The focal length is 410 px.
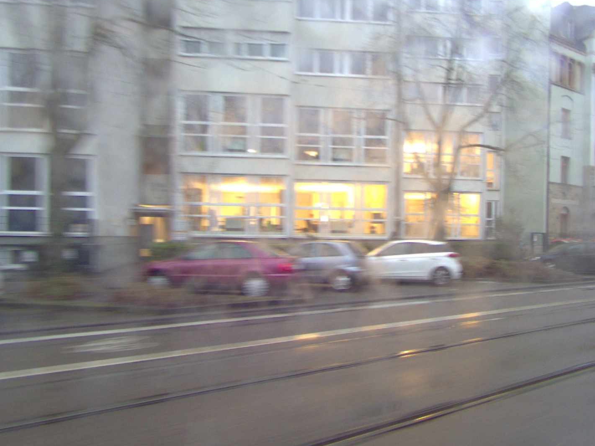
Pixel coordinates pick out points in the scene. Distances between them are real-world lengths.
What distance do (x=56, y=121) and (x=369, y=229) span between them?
630 inches

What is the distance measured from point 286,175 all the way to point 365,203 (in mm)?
7712

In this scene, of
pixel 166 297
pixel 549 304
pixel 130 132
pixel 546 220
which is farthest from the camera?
pixel 546 220

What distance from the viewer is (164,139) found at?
27220 millimetres

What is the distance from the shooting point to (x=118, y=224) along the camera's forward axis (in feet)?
57.7

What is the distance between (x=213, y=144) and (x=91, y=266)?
7.61 m

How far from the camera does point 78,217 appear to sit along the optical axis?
14.4 meters

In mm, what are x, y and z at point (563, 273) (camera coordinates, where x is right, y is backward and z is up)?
(9919, -15151, -1824)

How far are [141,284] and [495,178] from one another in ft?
99.3

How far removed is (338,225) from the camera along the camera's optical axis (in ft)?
72.6

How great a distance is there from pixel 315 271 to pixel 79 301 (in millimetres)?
6061

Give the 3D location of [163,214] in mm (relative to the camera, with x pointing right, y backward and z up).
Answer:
(-6570, -20410, 391)

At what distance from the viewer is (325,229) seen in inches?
859

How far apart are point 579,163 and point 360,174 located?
2129cm

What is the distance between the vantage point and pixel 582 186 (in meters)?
31.7

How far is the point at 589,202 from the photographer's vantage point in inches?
1236

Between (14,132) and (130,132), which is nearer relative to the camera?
(14,132)

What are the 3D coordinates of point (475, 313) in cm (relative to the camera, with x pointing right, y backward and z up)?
(352, -807, -172)

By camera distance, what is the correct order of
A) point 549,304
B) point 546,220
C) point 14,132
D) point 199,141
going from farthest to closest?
point 546,220, point 199,141, point 14,132, point 549,304

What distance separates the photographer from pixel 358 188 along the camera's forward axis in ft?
72.0

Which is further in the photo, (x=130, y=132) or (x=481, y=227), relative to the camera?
(x=481, y=227)

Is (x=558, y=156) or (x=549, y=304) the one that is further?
(x=558, y=156)

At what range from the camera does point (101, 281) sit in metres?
11.9
